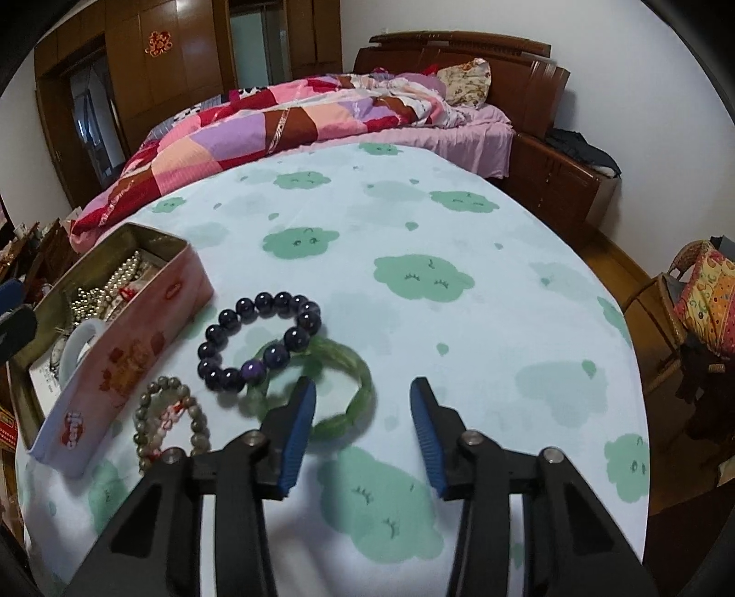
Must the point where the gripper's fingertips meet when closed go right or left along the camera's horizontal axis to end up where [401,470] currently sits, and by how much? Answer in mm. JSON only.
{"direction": "right", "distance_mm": 19}

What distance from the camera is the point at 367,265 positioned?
20.3cm

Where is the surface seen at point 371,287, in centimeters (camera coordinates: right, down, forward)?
(0.9, -1.8, 19.0)

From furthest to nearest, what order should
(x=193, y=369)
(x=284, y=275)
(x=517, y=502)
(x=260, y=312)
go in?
(x=284, y=275) → (x=260, y=312) → (x=193, y=369) → (x=517, y=502)

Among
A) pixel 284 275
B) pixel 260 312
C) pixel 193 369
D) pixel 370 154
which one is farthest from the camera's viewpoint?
pixel 370 154

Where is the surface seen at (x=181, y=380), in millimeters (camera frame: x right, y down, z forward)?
(-113, 42, 149)

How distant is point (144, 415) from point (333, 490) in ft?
0.379

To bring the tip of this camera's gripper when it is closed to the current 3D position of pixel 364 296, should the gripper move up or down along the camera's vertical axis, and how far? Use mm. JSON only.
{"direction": "up", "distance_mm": 48}

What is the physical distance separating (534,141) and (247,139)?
1.282 metres

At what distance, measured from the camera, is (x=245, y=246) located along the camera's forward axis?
0.752 ft

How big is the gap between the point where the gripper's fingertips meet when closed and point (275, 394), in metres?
0.050

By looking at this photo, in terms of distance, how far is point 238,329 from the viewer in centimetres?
17.4

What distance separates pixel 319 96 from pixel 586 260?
149.8 cm

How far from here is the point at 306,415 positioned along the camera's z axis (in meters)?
0.103

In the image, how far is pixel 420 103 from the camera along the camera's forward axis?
946mm

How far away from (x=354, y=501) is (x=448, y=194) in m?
0.274

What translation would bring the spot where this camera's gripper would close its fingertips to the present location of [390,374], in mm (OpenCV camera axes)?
(16, -3, 20)

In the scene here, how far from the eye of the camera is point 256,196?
0.928ft

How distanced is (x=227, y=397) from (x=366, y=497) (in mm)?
93

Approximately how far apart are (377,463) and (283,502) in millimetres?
49

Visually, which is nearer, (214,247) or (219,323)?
(219,323)

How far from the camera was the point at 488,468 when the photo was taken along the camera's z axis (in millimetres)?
62

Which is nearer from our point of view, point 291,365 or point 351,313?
point 291,365

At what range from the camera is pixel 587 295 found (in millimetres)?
168

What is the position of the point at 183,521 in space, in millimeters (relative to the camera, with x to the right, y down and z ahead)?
(-45, 53, 46)

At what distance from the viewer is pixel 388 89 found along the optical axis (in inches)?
42.05

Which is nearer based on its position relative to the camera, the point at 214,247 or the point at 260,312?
the point at 260,312
